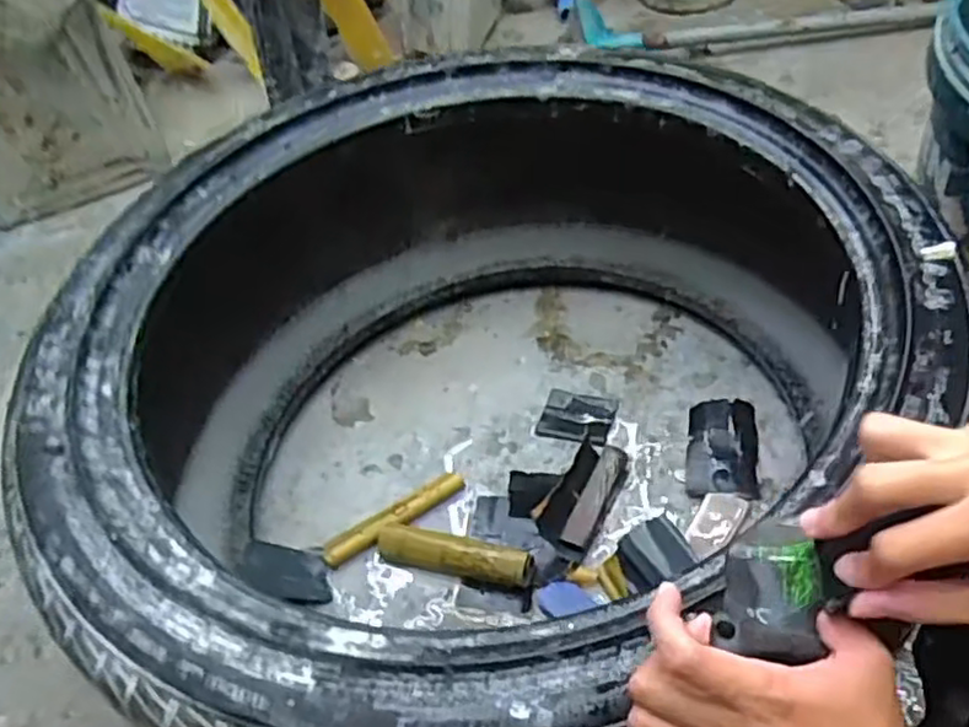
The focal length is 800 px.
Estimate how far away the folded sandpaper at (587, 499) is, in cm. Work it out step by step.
Edges: (617, 446), (557, 551)
Actual span ≈ 10.9 cm
Span in the image = sqrt((617 - 557)^2 + (551 - 446)^2) = 121 px
Distance from the camera = focal length * actual span / span in the image = 800 * 10.9 / 121 = 72.1 cm
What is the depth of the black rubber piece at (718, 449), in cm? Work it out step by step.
Edges: (722, 398), (722, 493)
Actual span ≈ 9.1 cm
Span in the image = 493 - 398 = 95 px
Distance from the camera = focal length * actual span / span in the image = 800 * 9.1 / 95 = 76.6 cm
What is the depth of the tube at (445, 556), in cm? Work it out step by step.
Edges: (376, 539), (534, 572)
Actual span ≈ 14.3 cm
Span in the image = sqrt((534 - 376)^2 + (572 - 539)^2) = 161 px
Distance from the camera = focal length * actual span / span in the image = 800 * 14.3 / 161 = 71.1 cm
